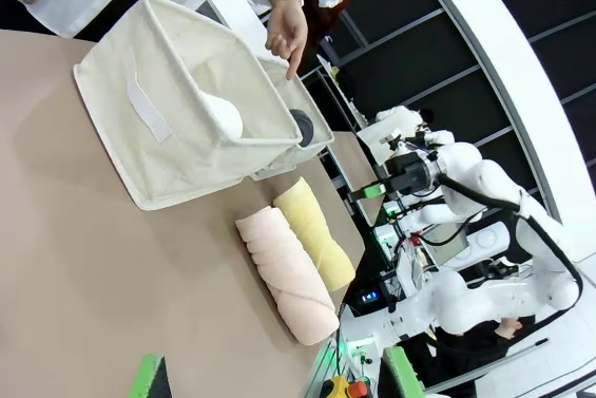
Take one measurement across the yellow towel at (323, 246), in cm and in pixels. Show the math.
True size ≈ 20.9 cm
Edges: (288, 190), (347, 283)
Size in pixels = √((347 − 288)² + (283 − 190)²) = 110 px
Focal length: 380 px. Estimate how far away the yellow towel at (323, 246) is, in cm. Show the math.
Depth = focal length × true size ÷ size in pixels = 380 × 20.9 ÷ 110 = 72.2 cm
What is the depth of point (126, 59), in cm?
36.4
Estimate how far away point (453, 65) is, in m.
3.605
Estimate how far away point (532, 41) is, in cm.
301.0
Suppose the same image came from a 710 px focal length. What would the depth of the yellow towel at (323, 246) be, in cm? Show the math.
Depth = focal length × true size ÷ size in pixels = 710 × 20.9 ÷ 110 = 134.9 cm
